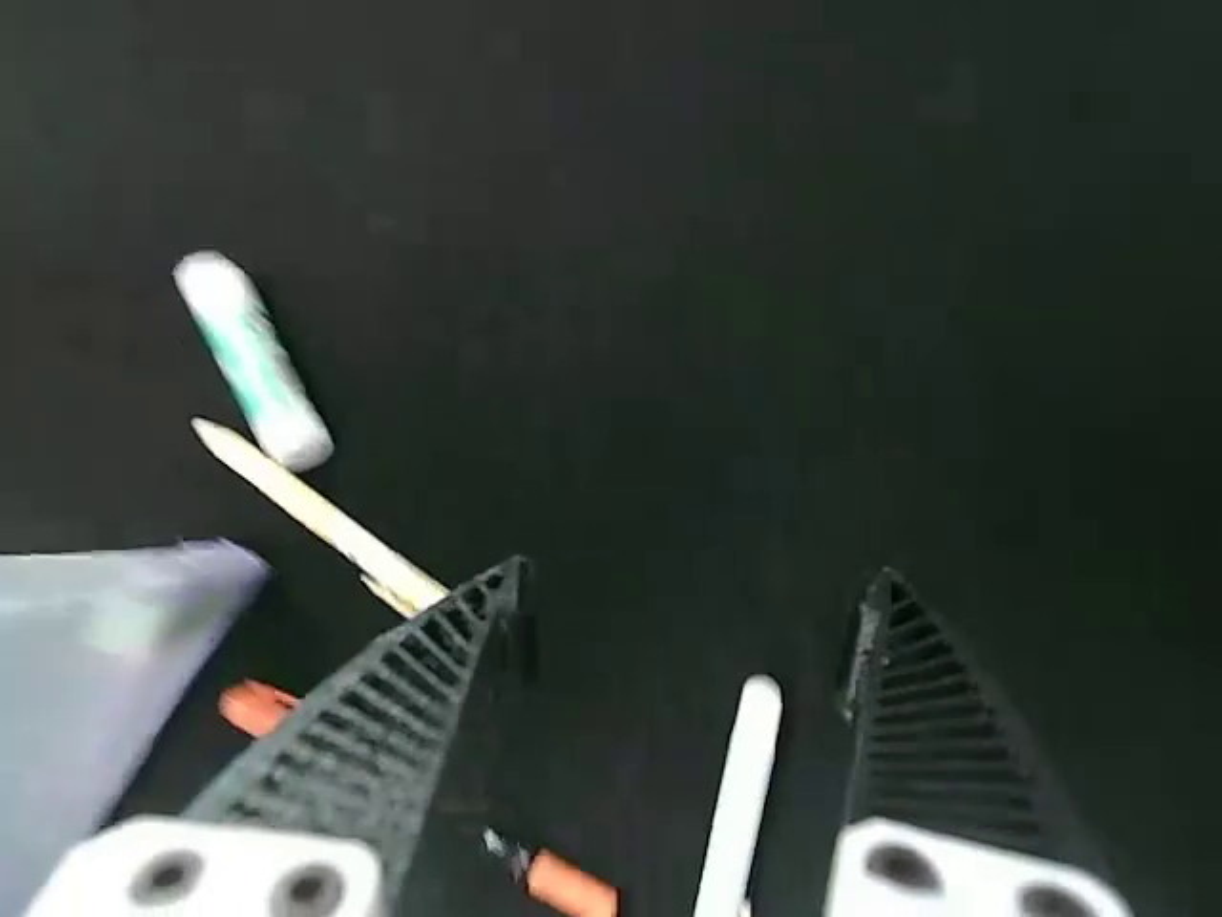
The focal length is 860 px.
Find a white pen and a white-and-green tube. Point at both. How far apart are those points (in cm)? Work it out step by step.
White pen: pixel (736, 791), depth: about 26.4 cm
White-and-green tube: pixel (254, 365), depth: about 31.4 cm
Gap across the image: about 21.4 cm
Depth gap = 31.4 - 26.4 = 5.0 cm
Distance = sqrt(gap across the image^2 + depth gap^2) = sqrt(21.4^2 + 5.0^2) = 22.0 cm
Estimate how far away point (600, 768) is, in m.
0.282
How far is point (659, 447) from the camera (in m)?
0.295
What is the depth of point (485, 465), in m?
0.310
